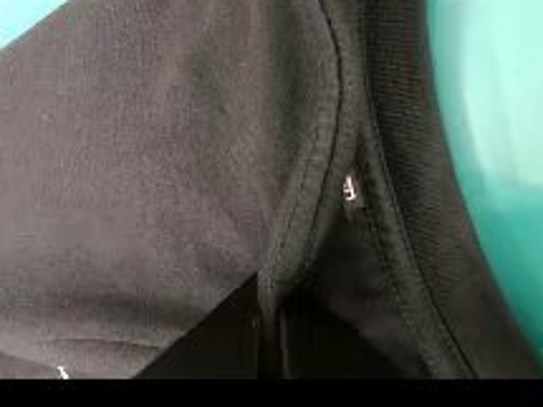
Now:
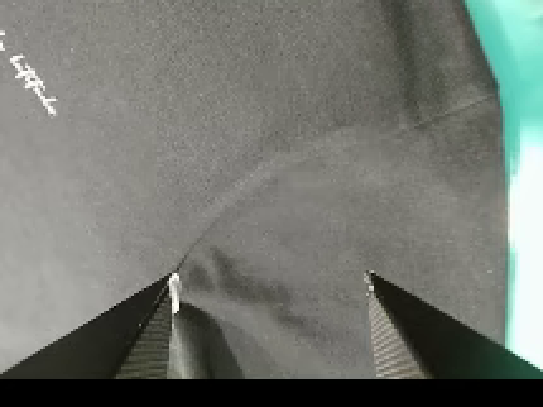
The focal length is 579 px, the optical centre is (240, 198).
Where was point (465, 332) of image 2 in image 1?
on the gripper
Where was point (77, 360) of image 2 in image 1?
on the gripper
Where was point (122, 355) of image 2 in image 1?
on the gripper
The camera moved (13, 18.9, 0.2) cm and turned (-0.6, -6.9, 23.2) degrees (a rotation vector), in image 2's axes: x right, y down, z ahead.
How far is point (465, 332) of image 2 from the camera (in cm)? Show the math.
Match in image 1: it moves with the camera, so can't triangulate
Depth by eye ~ 12.6 cm
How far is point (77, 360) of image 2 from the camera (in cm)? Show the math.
Match in image 1: it moves with the camera, so can't triangulate
Depth by eye ~ 11.2 cm
